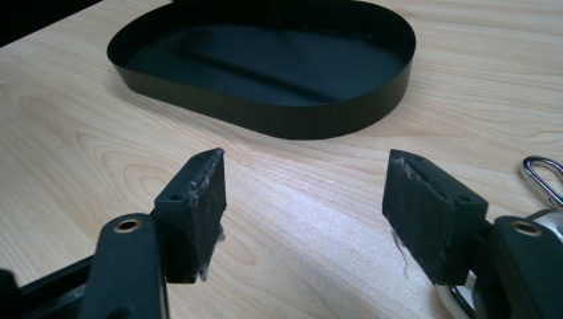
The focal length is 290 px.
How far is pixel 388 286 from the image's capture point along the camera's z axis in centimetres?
13.0

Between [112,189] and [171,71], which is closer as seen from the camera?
[112,189]

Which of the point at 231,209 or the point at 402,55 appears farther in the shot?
the point at 402,55

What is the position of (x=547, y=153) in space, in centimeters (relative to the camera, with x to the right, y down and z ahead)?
(15.2, -0.4, 16.3)

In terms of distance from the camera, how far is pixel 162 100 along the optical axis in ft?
0.824

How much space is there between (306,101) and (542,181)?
148mm

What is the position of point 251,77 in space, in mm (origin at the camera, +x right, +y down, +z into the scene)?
(-25, -73, 255)

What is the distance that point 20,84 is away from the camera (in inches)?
12.57

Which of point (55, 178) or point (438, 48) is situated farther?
point (438, 48)

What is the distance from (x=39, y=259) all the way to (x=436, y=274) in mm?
204

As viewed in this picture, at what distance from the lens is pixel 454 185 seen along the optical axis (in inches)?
2.97

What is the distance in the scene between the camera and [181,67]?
28.7 cm

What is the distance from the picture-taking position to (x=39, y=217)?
18.7 centimetres

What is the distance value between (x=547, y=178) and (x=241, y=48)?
261mm

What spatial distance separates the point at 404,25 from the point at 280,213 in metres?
0.175

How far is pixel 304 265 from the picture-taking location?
142mm

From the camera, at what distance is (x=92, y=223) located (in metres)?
0.177

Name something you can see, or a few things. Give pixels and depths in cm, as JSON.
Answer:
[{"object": "silver carabiner", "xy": [541, 174], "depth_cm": 15.4}, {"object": "tray", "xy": [266, 116], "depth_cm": 19.2}]
